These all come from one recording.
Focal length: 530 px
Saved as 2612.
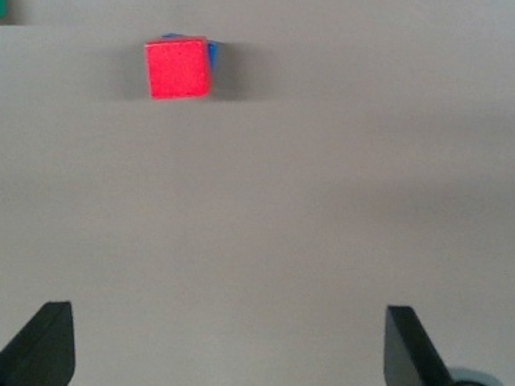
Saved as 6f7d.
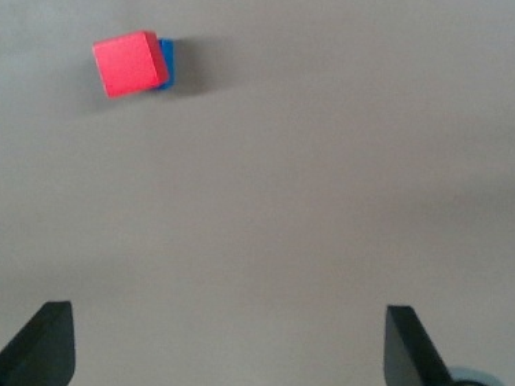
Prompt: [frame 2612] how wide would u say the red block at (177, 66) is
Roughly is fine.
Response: 5 centimeters

